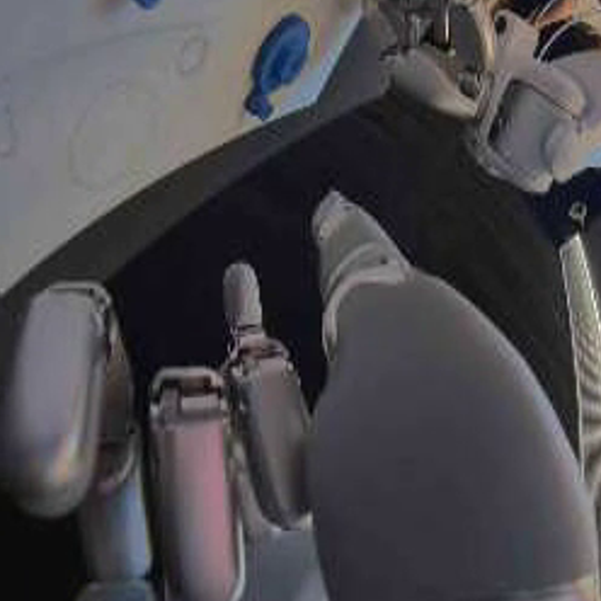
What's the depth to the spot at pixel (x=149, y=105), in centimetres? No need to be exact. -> 18 cm
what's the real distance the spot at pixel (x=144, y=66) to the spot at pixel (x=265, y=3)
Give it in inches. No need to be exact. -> 4 in
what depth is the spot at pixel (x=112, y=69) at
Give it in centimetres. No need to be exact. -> 14 cm
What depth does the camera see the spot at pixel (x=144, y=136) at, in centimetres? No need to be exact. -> 20 cm
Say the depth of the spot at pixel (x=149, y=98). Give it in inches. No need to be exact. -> 7 in
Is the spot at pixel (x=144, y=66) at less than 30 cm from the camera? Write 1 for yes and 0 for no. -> 1
